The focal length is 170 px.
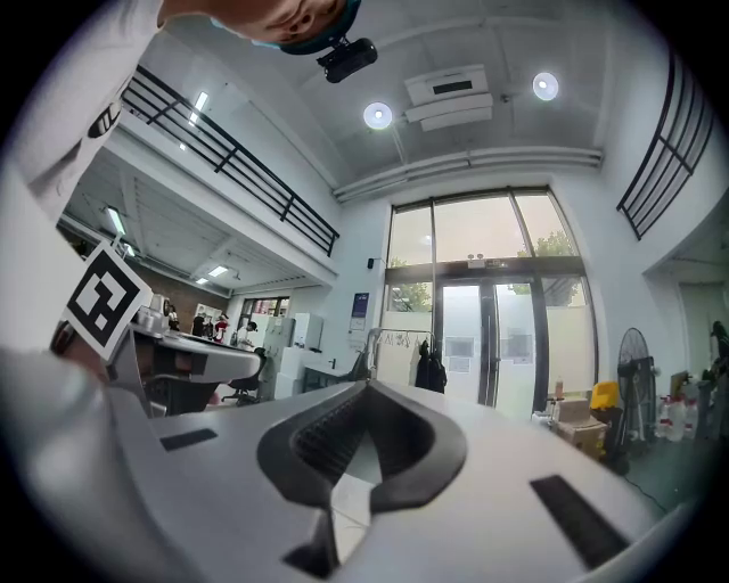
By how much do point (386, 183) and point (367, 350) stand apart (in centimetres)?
335.3

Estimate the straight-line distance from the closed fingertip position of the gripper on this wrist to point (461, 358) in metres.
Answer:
2.681

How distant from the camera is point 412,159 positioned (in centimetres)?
335.8

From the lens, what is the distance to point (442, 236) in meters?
2.965

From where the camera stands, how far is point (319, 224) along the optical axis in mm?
3433

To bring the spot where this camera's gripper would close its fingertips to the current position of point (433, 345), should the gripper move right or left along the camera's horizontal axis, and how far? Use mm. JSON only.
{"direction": "right", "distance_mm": 935}

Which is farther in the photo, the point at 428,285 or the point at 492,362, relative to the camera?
the point at 428,285

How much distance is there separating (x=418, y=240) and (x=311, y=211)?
219.9 centimetres

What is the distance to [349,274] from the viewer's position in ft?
10.864

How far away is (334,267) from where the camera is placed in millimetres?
3373

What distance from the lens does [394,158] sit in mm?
3596

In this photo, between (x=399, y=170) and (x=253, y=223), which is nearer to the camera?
(x=253, y=223)

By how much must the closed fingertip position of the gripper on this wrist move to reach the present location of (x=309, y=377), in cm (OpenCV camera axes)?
(-102.1, 136.0, 257.1)

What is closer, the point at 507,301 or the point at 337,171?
the point at 507,301

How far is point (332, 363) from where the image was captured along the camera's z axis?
2804 mm

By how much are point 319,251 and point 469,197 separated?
3204 mm

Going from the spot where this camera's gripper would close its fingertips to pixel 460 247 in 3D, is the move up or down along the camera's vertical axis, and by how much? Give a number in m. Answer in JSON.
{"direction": "up", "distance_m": 0.878}

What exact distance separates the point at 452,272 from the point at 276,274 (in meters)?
3.834

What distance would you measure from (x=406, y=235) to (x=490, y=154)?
2.339 meters

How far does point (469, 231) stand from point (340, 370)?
3308 mm

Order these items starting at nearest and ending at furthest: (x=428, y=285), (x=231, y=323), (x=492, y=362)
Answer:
(x=492, y=362) < (x=428, y=285) < (x=231, y=323)

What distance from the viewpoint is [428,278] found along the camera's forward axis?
281.6 cm

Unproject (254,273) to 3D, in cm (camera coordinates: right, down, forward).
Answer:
(-290.9, -53.2, 385.6)

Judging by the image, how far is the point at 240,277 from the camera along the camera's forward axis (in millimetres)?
4114

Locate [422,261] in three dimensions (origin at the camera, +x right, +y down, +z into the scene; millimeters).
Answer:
(950, -607, 2996)

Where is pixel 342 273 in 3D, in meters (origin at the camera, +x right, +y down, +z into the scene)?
(-0.546, -0.422, 3.403)

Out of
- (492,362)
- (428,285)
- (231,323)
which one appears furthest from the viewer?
(231,323)
